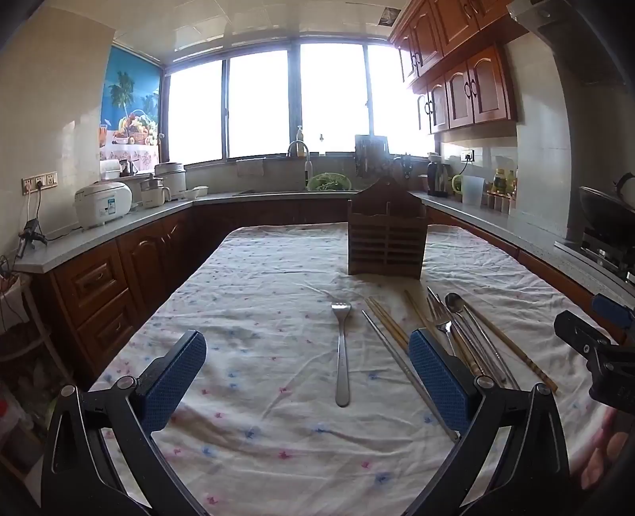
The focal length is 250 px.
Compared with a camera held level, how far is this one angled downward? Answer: 21 deg.
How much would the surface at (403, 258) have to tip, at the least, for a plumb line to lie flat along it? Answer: 0 deg.
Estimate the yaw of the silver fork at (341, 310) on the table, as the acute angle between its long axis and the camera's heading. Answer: 6 deg.
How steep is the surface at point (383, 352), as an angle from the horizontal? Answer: 0 deg.
